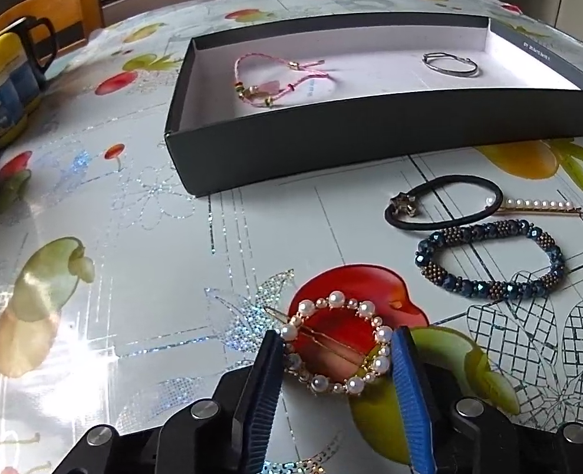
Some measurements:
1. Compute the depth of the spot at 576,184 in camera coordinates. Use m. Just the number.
0.170
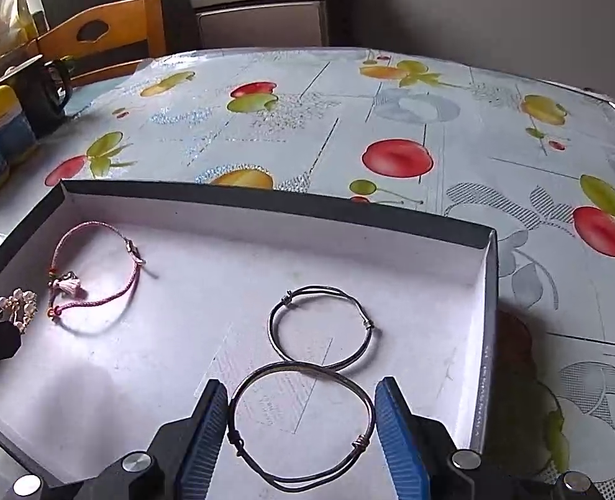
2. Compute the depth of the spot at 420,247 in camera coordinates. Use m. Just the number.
0.186
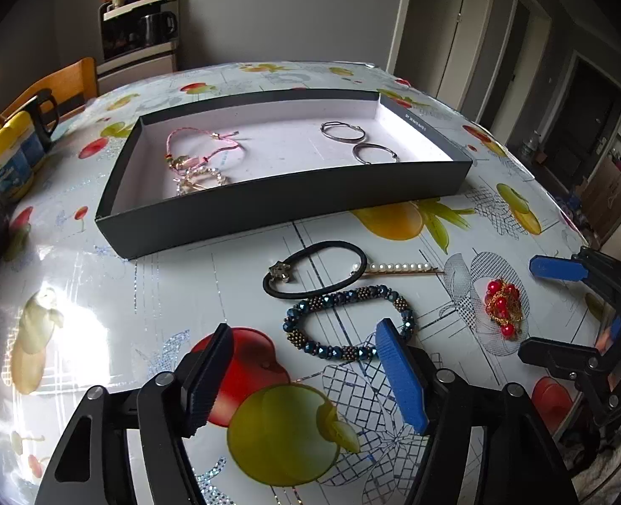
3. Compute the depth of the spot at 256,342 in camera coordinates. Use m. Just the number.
0.126
